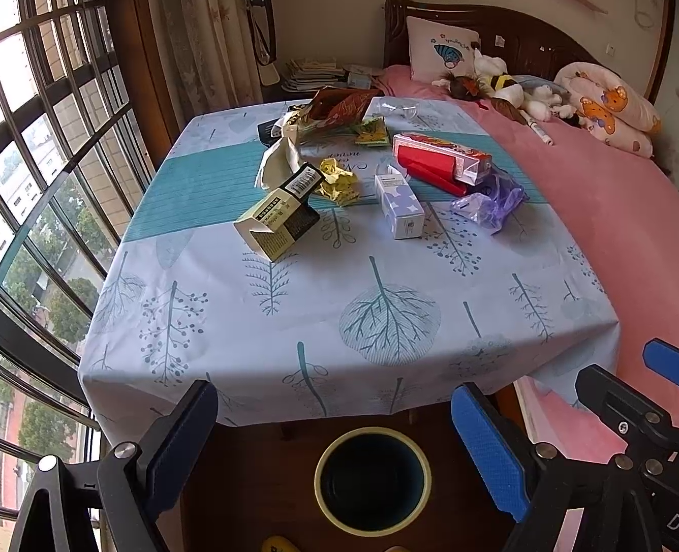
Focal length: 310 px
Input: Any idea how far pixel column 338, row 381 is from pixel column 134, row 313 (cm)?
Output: approx 23.6cm
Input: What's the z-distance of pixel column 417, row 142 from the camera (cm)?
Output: 39.9cm or so.
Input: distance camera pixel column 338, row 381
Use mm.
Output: Roughly 267mm.
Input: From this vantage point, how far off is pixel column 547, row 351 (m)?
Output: The camera is 0.288m from pixel column 547, row 351.
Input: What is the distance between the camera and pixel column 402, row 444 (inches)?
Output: Looks like 22.8in.
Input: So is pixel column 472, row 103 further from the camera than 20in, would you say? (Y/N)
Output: Y
